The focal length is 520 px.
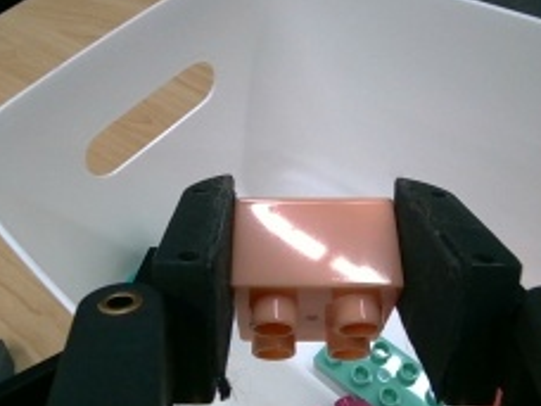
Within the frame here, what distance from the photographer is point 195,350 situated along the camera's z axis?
0.080 metres

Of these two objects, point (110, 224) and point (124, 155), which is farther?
point (124, 155)

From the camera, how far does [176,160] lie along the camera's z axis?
279 millimetres

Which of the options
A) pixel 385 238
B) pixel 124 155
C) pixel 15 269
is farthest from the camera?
pixel 124 155

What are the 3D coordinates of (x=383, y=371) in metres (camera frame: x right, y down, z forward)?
(0.055, 0.082, 0.249)

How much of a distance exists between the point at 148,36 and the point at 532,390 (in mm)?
211

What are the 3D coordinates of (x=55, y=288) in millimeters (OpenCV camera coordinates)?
(-59, 23, 141)

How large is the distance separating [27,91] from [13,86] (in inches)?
11.87

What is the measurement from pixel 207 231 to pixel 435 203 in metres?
0.042

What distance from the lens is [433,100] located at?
24.2 centimetres

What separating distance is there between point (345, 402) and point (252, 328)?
0.525 feet

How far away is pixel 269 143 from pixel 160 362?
0.268 meters

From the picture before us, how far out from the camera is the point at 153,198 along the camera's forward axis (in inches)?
10.92

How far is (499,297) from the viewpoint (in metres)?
0.075

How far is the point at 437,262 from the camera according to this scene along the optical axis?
3.26 inches

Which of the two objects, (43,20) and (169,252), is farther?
(43,20)

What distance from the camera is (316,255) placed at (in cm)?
9.9

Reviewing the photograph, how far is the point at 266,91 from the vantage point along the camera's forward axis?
298mm

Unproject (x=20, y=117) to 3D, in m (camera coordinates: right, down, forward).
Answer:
(-0.098, -0.033, 0.201)

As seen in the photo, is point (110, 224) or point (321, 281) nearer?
point (321, 281)

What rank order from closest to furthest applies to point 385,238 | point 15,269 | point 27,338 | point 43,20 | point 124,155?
point 385,238 < point 27,338 < point 15,269 < point 124,155 < point 43,20

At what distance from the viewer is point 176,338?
0.079m

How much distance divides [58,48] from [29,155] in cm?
32.7
